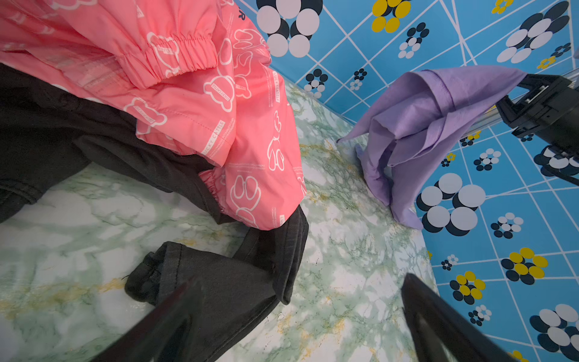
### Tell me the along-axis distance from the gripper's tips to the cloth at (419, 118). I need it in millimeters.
324 mm.

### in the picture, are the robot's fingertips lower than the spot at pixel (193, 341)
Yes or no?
No.

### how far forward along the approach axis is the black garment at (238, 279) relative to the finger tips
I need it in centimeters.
9.8 cm.

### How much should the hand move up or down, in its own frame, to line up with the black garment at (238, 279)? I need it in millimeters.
Down 130 mm.

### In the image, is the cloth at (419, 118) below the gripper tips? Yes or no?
No.

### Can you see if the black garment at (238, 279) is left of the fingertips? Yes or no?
Yes.

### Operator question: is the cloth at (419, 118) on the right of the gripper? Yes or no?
Yes.

